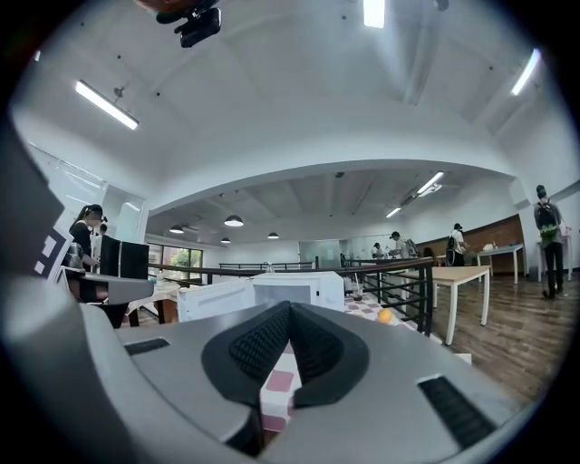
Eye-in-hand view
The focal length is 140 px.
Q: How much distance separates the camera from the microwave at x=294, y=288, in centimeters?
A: 62.4 cm.
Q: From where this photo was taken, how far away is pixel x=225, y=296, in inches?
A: 17.7 in.
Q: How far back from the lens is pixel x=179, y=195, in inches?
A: 76.7 in.
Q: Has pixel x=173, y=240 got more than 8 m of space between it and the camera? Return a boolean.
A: False
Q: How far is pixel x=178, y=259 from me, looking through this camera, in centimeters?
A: 457.1 cm.
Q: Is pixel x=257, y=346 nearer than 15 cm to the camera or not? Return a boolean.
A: True
